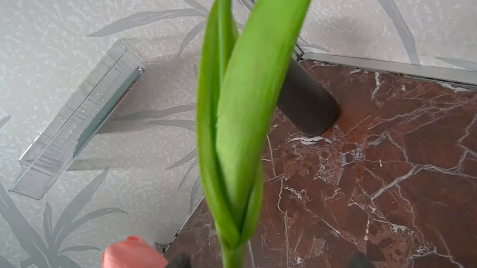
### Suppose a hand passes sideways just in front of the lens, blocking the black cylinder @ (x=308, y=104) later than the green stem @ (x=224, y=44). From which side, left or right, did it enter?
Left

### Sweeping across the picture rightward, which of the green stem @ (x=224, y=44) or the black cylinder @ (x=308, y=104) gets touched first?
The green stem

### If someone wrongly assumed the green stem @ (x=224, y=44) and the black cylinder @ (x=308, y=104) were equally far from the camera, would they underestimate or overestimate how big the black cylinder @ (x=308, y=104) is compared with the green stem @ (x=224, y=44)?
Underestimate

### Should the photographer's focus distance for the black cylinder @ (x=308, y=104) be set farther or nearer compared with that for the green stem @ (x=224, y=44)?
Farther

